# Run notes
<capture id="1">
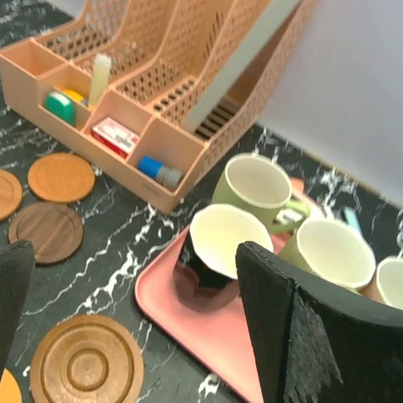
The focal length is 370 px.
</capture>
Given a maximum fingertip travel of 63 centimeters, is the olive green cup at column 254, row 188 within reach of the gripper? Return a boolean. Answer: true
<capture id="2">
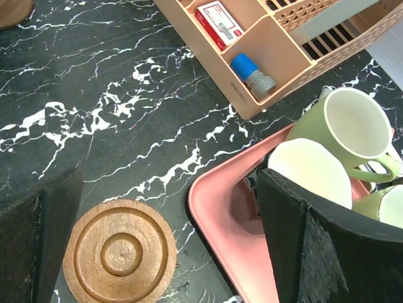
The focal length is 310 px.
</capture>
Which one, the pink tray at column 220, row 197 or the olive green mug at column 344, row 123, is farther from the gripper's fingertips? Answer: the olive green mug
